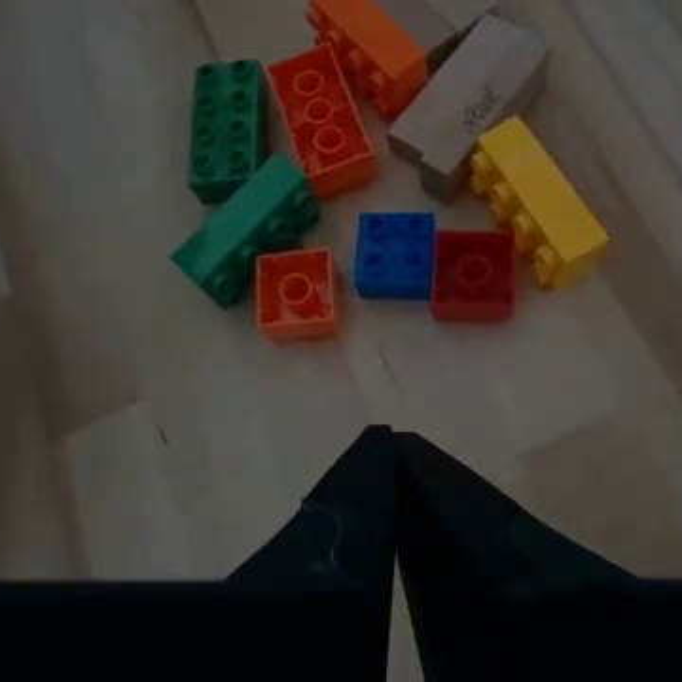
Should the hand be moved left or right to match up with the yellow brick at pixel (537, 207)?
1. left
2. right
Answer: 2
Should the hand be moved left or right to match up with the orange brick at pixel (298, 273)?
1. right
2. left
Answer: 2
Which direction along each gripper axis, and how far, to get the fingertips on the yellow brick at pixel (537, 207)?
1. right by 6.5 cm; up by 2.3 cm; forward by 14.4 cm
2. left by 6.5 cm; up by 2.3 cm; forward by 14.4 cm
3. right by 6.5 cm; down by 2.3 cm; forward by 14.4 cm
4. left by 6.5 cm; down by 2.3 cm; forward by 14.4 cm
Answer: 1
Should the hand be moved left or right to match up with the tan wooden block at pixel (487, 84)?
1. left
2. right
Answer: 2
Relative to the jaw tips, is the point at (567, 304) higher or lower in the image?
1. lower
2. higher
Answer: 2
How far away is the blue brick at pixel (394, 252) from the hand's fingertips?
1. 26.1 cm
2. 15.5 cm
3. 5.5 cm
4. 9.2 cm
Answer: 2
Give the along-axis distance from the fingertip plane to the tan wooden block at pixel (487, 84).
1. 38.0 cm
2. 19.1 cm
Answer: 2
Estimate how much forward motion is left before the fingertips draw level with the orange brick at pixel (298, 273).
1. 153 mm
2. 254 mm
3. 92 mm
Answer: 1
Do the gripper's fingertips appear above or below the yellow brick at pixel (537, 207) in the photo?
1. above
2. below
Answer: 2
